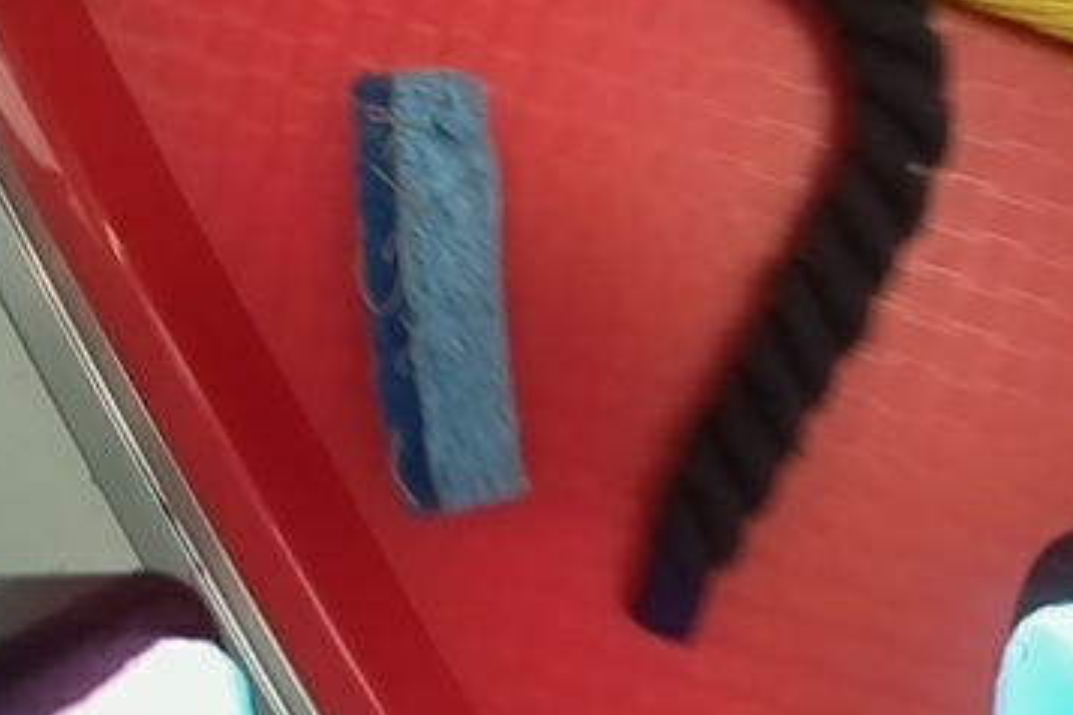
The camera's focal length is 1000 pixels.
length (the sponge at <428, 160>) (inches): 2.5
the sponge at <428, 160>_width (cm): 2.1
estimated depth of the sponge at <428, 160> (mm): 147
